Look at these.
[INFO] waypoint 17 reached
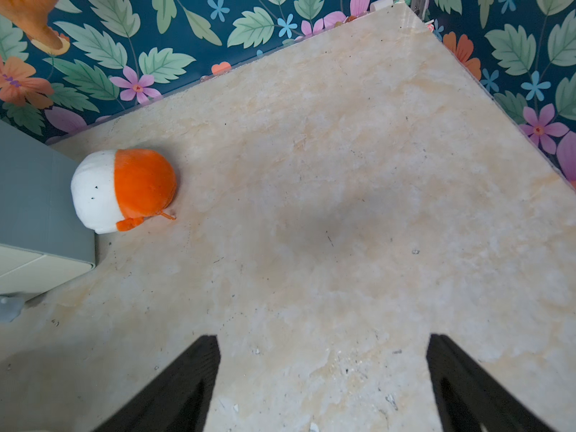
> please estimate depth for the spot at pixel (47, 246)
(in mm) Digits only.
258
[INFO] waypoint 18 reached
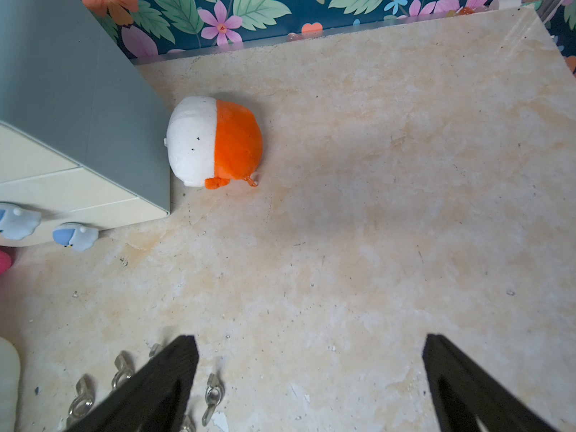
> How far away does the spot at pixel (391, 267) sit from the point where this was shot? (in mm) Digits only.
241
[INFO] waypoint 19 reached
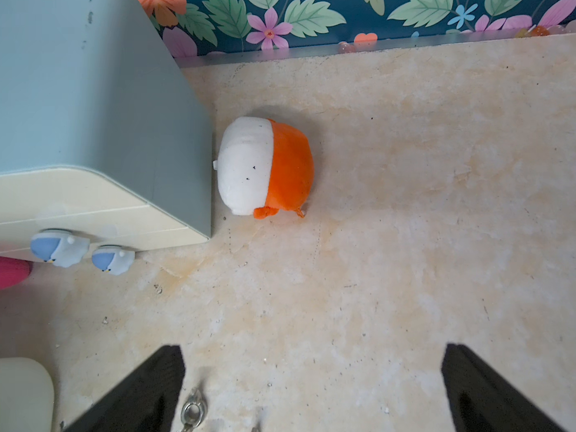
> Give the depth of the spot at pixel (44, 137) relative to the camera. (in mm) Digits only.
143
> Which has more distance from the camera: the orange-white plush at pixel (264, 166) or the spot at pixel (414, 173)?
spot at pixel (414, 173)
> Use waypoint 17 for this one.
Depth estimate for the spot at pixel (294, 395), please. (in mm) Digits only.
212
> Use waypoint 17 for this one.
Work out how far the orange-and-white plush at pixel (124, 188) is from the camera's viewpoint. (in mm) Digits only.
270
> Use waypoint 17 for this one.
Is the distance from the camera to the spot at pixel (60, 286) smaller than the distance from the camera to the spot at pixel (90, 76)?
Yes.
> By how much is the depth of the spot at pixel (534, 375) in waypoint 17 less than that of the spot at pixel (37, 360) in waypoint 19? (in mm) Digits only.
103
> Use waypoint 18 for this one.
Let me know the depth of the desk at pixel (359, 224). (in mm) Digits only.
257
